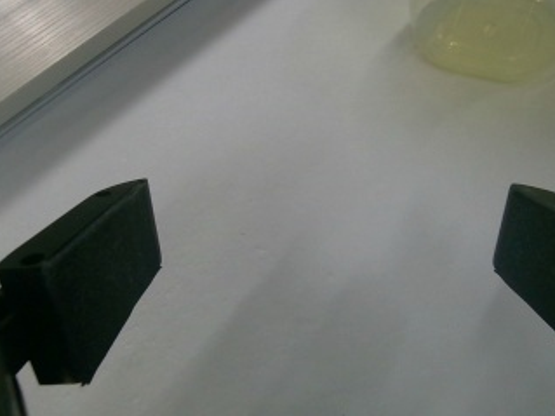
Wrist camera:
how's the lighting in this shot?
Dim, with soft shadows
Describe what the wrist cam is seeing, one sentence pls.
Two dark gripper fingers sit over a plain pale surface, with a ridged metallic-looking strip at the top left and a translucent yellowish object at the top right.
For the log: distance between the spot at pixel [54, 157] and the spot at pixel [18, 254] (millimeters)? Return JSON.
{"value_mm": 133}
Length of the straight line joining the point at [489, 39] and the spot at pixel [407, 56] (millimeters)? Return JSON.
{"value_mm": 42}
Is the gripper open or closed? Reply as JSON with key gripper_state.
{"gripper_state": "open"}
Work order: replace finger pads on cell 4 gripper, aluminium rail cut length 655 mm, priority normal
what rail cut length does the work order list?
655 mm
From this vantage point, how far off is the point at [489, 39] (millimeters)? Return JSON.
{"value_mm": 178}
